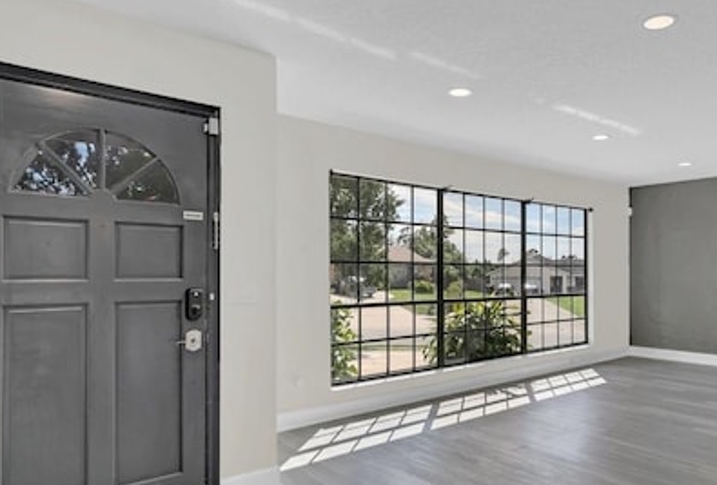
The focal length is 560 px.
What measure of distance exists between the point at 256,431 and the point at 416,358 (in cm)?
265

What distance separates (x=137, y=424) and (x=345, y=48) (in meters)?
2.29

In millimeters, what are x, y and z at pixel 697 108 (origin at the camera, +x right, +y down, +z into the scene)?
(2597, -1035, 3967)

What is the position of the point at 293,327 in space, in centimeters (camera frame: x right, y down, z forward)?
(-52, 72, 474)

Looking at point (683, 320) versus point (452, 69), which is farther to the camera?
point (683, 320)

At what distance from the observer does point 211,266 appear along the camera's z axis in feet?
10.5

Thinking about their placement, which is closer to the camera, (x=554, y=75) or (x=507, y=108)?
(x=554, y=75)

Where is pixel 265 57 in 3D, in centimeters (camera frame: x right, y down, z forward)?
(-51, -107, 344)

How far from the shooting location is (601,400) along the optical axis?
513cm

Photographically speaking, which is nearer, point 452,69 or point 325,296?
point 452,69

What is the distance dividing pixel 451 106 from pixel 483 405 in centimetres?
278

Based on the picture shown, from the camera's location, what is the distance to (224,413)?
3182mm

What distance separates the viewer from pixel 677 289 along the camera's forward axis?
7288mm

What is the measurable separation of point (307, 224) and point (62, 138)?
87.2 inches

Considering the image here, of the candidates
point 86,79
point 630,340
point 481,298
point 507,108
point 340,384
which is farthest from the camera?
point 630,340

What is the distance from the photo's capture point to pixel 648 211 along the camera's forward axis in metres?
7.73

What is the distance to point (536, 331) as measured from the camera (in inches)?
268

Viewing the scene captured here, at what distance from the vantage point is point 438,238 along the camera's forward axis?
5771 millimetres

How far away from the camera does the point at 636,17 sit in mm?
2628

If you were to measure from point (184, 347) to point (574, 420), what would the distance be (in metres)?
3.21

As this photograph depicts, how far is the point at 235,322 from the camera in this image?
127 inches

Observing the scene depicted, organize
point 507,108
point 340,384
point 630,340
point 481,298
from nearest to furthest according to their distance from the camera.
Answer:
1. point 507,108
2. point 340,384
3. point 481,298
4. point 630,340

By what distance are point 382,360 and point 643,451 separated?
2519 mm
